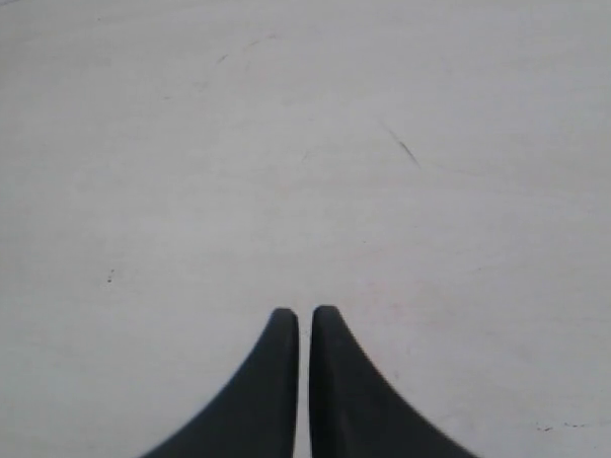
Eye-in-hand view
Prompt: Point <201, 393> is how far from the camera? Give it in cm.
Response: 36.9cm

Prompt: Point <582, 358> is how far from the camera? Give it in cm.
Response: 28.3cm

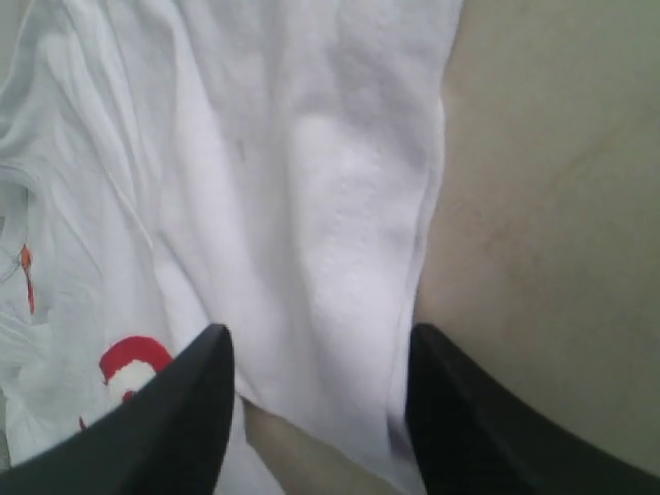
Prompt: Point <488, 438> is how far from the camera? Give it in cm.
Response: 7.4cm

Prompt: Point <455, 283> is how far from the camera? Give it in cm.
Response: 11.1cm

